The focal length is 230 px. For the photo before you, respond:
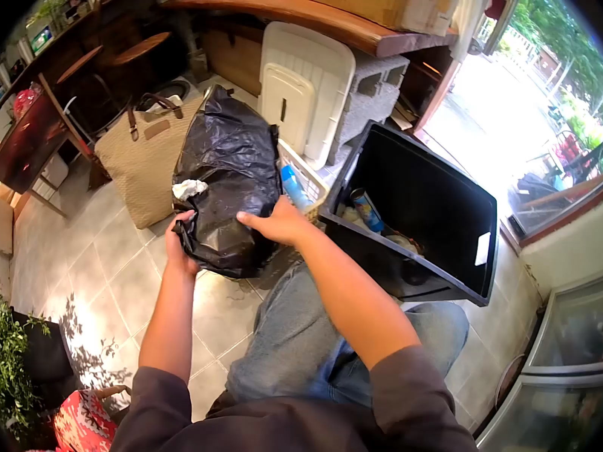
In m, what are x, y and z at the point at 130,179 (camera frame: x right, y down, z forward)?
(-0.691, -0.197, 0.742)

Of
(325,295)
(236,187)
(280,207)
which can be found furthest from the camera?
(236,187)

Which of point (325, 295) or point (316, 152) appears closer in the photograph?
point (325, 295)

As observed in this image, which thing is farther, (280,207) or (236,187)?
(236,187)

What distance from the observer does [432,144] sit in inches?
44.52

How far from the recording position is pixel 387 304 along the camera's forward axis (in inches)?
11.09

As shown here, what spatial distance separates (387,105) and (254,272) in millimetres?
909

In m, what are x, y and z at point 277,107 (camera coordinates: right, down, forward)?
(-0.106, -0.526, 0.931)

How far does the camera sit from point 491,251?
1.548ft

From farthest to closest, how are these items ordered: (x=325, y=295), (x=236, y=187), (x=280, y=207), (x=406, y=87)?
(x=406, y=87), (x=236, y=187), (x=280, y=207), (x=325, y=295)

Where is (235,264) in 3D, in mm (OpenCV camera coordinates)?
(-119, 69, 402)

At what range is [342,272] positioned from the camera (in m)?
0.306

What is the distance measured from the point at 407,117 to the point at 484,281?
972 mm

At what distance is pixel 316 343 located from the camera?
1.150ft

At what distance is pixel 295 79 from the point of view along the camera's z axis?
736mm

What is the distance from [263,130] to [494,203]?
690 mm

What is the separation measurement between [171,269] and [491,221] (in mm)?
809

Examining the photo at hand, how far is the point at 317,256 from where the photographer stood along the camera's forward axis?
328 millimetres

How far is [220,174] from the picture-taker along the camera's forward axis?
17.42 inches

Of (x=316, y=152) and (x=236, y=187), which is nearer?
(x=236, y=187)

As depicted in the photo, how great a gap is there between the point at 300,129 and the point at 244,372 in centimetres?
89.2

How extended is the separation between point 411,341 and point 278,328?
0.209 meters

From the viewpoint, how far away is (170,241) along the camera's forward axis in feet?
1.225
